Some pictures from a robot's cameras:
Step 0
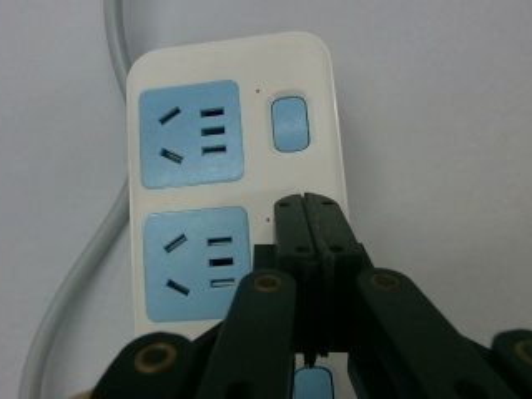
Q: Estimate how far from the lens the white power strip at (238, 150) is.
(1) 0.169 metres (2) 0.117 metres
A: 2
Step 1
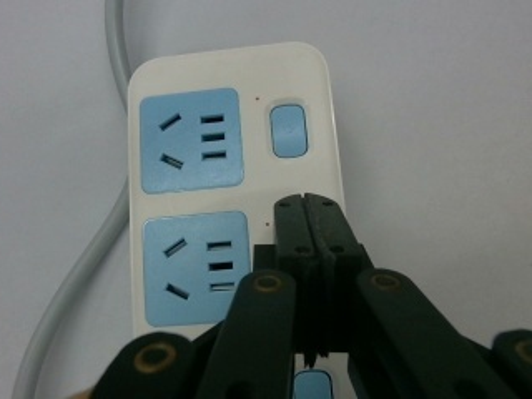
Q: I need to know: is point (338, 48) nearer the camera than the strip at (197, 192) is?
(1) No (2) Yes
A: 1
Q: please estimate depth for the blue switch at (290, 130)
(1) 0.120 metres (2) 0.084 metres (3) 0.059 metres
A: 1
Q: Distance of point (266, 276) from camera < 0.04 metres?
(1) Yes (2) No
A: 2
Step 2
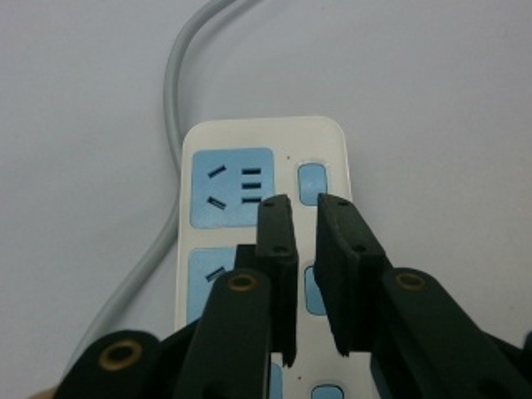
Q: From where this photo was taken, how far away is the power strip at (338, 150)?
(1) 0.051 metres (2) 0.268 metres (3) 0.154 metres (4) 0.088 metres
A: 3
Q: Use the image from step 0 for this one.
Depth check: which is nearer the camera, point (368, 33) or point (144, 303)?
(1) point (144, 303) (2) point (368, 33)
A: 1
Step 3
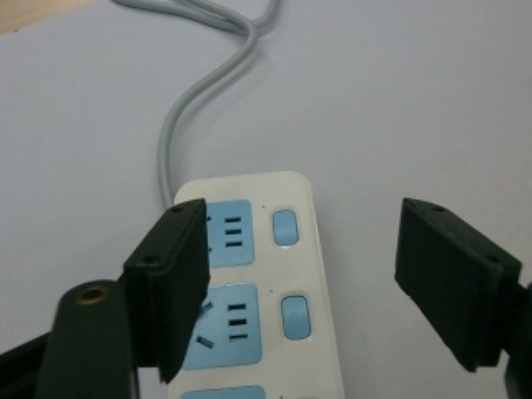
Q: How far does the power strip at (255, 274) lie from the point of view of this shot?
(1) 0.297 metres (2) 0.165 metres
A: 2
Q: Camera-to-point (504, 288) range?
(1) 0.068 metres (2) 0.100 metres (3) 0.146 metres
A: 1
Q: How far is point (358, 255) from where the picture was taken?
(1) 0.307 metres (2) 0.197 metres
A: 2
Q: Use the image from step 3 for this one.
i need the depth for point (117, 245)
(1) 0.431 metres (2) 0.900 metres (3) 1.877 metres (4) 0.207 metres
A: 4
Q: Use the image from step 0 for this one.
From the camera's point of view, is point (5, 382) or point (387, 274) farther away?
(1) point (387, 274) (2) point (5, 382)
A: 2
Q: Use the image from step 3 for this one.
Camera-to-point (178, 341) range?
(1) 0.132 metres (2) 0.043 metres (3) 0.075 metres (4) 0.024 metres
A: 3
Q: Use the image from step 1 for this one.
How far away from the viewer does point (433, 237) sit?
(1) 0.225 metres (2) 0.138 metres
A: 2
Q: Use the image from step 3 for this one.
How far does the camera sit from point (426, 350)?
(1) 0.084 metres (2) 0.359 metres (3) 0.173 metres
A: 3
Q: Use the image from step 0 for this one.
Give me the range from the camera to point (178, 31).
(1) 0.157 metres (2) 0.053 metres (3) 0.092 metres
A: 1
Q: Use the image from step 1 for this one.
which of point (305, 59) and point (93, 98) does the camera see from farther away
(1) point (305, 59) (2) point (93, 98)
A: 2
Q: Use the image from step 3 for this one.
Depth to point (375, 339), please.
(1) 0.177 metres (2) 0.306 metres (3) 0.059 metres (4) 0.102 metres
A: 1
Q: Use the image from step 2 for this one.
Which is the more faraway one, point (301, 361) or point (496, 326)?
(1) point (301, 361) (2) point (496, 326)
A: 2
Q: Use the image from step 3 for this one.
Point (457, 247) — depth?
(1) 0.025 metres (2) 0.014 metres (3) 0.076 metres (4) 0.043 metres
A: 3
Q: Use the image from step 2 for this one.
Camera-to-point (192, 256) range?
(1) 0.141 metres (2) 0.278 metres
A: 1
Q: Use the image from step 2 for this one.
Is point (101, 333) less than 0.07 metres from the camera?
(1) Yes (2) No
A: 2
